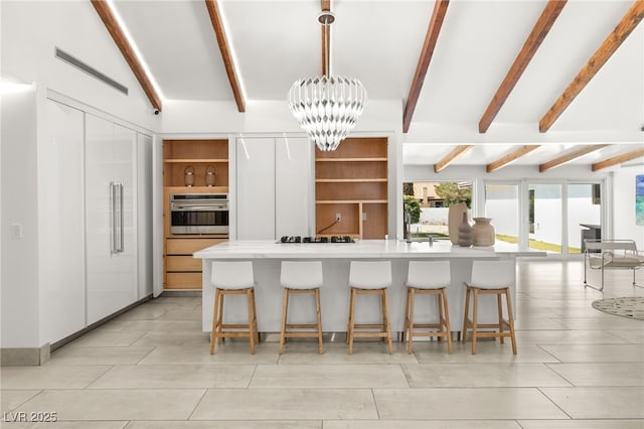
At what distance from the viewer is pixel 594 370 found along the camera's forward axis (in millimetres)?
3420

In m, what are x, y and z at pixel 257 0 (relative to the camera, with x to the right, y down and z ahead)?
(-0.70, -2.30, 4.64)

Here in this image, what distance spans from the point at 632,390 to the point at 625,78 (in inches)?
186

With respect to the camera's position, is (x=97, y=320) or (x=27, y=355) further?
(x=97, y=320)

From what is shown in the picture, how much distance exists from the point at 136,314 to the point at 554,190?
10071mm

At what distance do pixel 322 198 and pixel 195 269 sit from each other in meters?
2.25

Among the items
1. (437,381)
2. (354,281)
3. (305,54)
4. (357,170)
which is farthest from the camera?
(357,170)

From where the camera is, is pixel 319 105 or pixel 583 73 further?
pixel 583 73

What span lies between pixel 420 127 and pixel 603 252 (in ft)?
11.8

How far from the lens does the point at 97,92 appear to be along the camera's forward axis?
15.1 feet

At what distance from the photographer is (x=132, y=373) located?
3.40m

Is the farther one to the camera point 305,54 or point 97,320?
point 305,54

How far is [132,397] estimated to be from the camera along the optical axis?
2.96 m

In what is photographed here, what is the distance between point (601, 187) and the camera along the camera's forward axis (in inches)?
428

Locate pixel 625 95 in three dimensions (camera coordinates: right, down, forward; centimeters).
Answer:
(444, -175, 632)

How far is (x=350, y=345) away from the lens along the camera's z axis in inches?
150

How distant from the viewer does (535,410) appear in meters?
2.75

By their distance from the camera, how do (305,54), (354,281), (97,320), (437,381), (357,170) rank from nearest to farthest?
(437,381) → (354,281) → (97,320) → (305,54) → (357,170)

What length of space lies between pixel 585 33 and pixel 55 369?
652cm

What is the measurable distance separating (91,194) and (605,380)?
4921 millimetres

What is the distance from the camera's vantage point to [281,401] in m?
2.88

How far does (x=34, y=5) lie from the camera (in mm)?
3615

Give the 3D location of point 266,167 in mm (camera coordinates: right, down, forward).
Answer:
(-818, -685, 6324)
